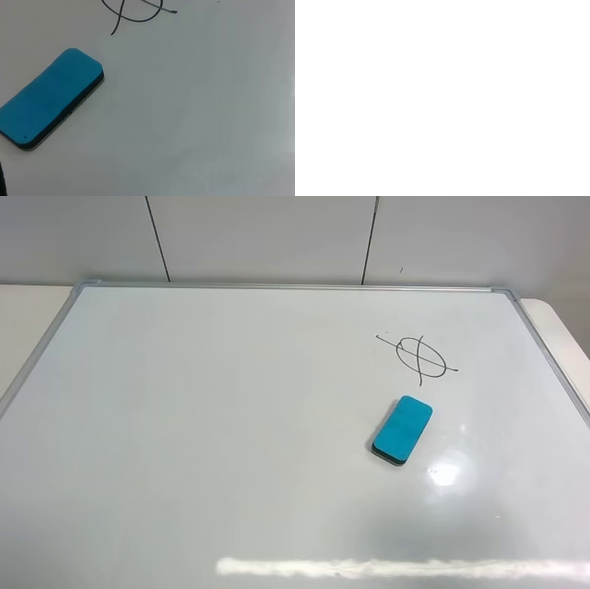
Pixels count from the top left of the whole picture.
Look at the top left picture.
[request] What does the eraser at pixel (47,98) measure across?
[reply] The eraser at pixel (47,98): about 0.051 m.
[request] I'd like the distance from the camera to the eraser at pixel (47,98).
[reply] Maybe 0.402 m.
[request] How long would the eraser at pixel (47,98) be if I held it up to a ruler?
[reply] close to 0.114 m
